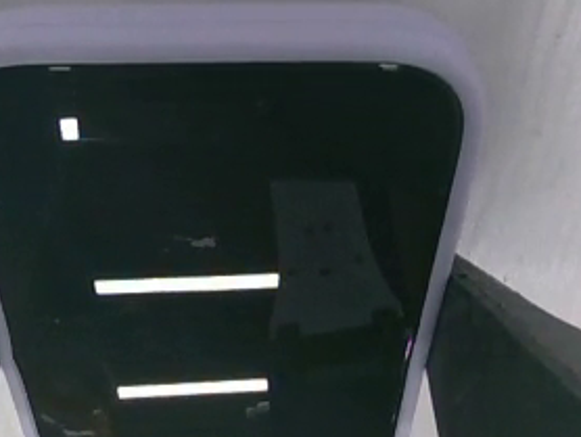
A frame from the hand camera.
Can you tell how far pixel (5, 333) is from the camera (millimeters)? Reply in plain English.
About 133 millimeters.
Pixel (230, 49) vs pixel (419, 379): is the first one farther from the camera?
no
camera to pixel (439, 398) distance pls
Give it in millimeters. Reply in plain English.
Its depth is about 136 millimeters.
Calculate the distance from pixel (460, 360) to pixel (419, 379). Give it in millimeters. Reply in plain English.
approx 23 millimeters
